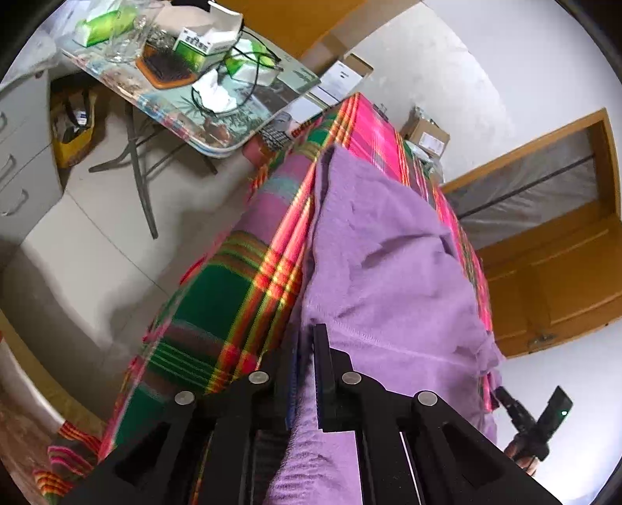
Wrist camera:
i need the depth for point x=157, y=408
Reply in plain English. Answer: Looks like 77 mm.
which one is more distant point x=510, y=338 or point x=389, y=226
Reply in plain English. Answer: Point x=510, y=338 sits farther back.
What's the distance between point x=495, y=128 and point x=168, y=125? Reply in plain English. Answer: The distance is about 1439 mm.
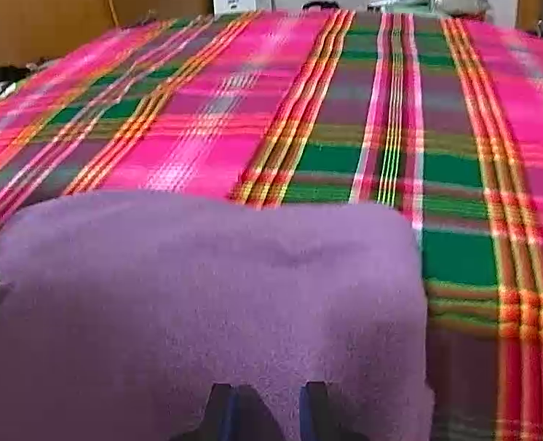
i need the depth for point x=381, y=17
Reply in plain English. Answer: Looks like 514 mm.
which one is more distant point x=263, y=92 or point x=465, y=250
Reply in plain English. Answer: Point x=263, y=92 sits farther back.
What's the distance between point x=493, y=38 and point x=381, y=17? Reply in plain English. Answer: The distance is about 144 mm.
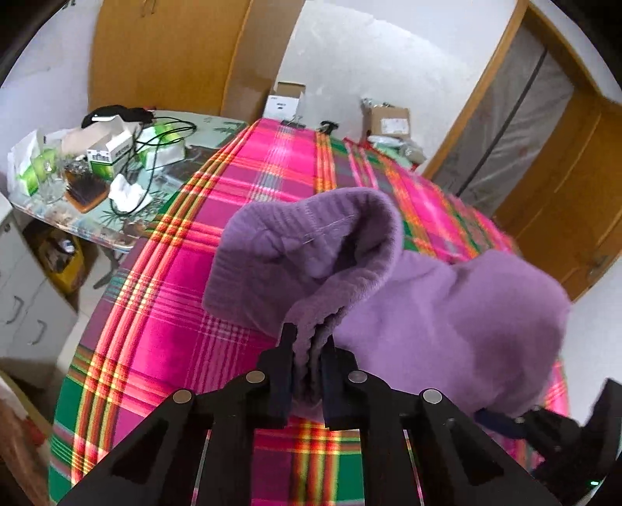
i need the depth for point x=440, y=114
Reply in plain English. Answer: Looks like 927 mm.
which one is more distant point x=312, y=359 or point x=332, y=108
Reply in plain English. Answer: Point x=332, y=108 sits farther back.
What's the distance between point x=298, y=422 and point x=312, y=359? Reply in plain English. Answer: The distance is about 77 mm.
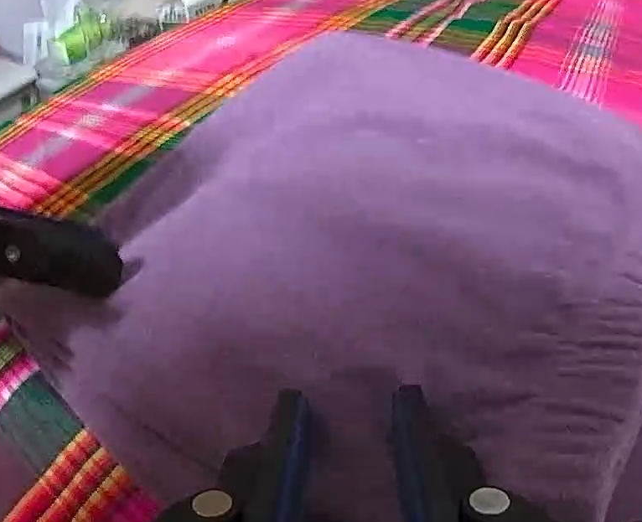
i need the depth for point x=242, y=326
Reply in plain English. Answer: Looks like 148 mm.
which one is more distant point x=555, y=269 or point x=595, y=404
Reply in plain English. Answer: Point x=555, y=269 sits farther back.
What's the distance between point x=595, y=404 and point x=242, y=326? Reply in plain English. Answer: The distance is about 99 mm.
